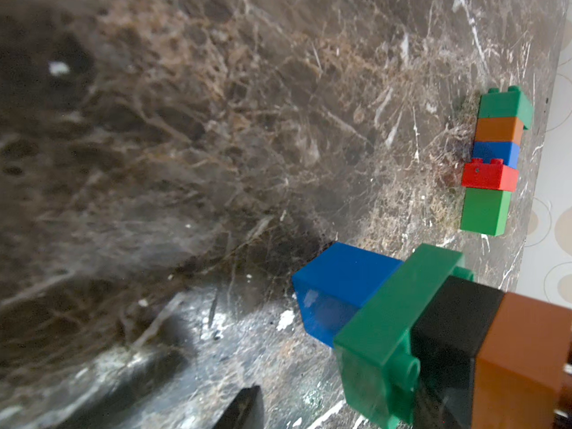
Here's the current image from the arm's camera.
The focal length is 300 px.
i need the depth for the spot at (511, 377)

6.7 centimeters or so.

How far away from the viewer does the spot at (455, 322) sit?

Its depth is about 8.4 centimeters.

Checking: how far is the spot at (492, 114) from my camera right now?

Around 24.4 centimeters.

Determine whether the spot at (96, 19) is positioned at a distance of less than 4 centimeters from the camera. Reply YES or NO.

NO

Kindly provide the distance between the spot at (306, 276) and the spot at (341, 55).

It comes to 9.2 centimeters.

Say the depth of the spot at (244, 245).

Estimated at 11.5 centimeters.

